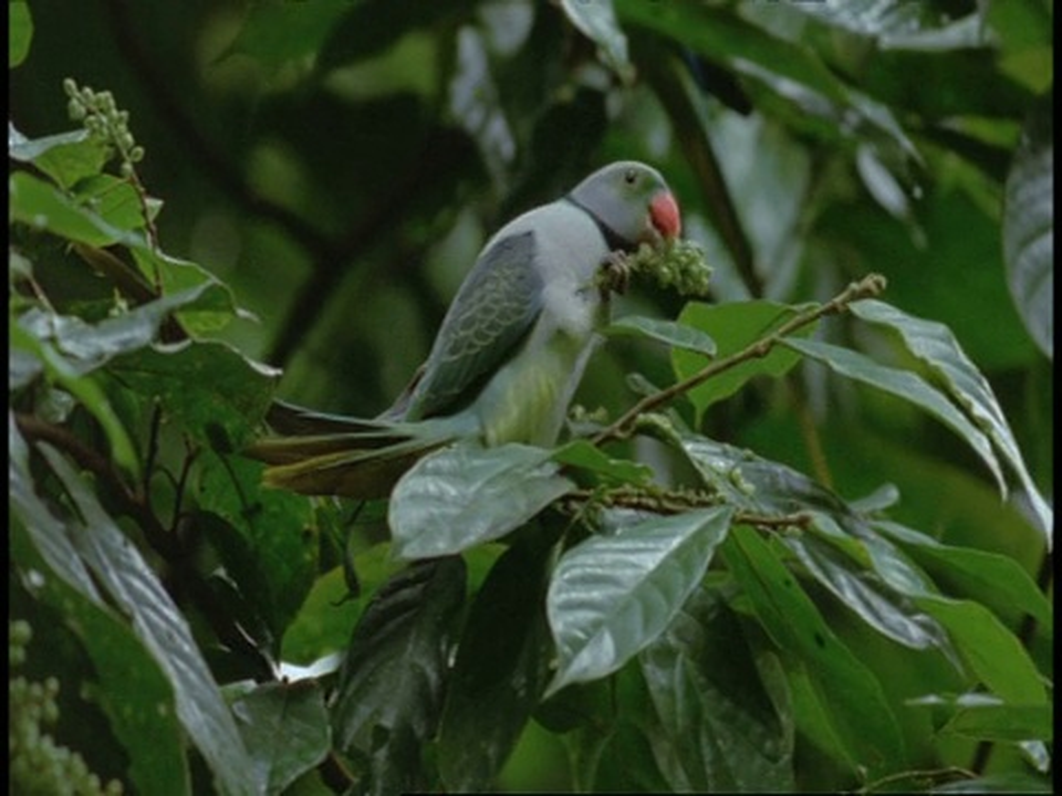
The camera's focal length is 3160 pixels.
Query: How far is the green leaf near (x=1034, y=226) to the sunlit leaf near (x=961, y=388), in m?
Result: My estimate is 0.420 meters.
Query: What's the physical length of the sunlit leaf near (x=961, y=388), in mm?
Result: It's about 124 millimeters long.
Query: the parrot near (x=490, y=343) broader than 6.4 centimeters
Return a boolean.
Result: True
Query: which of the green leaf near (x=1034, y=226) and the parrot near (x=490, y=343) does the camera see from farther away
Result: Farther: the green leaf
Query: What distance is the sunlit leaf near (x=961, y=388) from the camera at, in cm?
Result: Looks like 137.6 centimeters.
